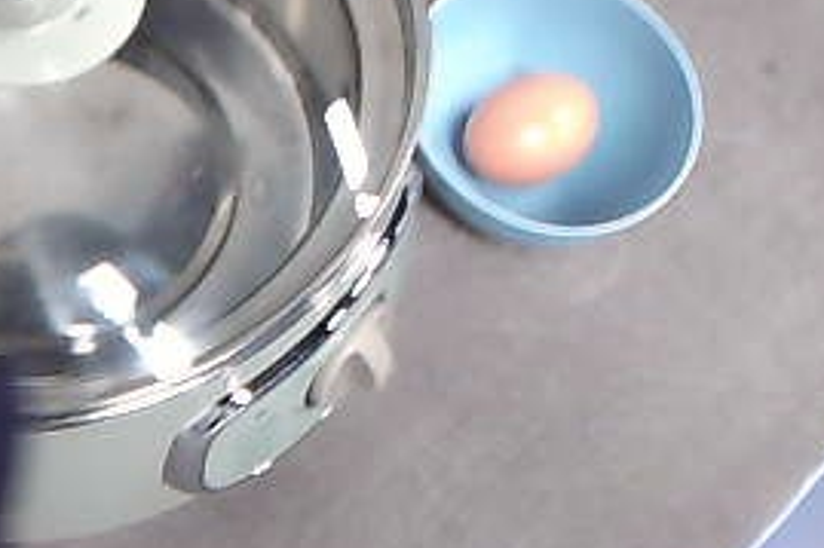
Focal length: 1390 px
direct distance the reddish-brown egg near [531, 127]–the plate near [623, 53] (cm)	5.5
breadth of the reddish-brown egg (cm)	5.3
